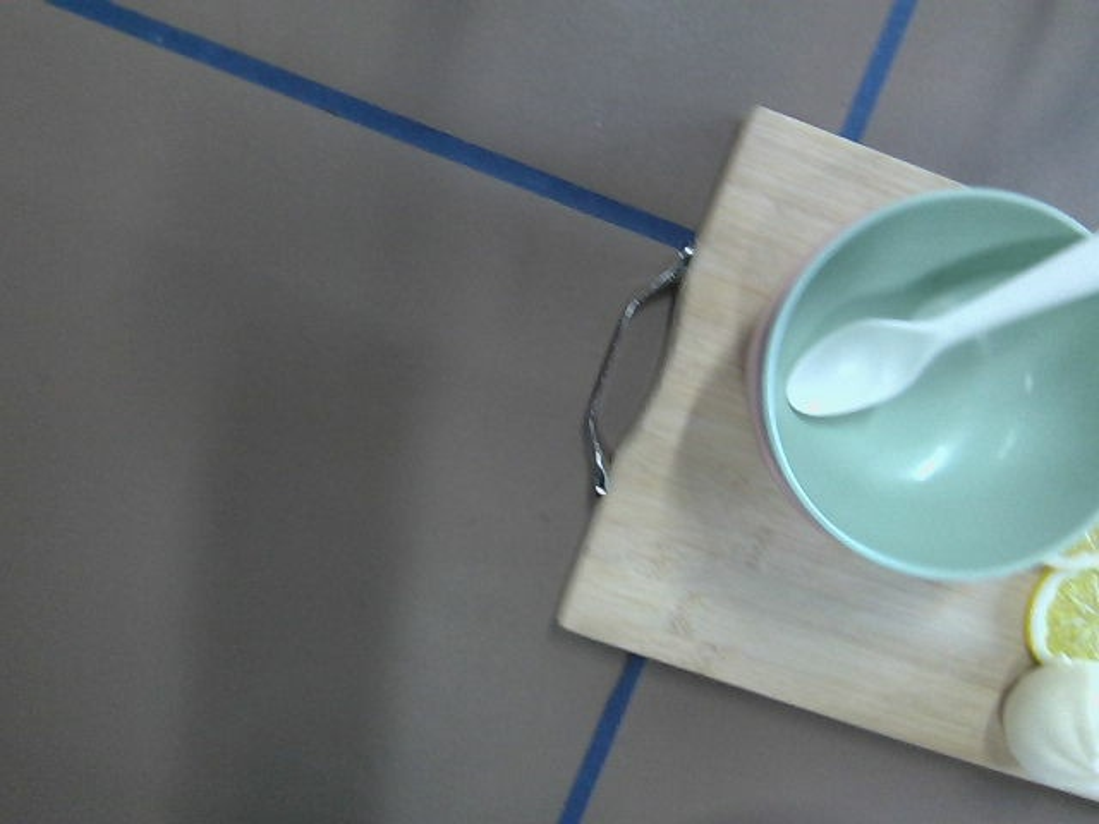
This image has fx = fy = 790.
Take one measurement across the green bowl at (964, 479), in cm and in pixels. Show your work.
Actual size ≈ 13.2 cm
Opposite edges: (928, 194), (928, 577)
Apparent size = 577 - 194 = 383 px
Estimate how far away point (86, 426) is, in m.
0.339
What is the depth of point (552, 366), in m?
0.346
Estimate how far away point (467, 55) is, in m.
0.334
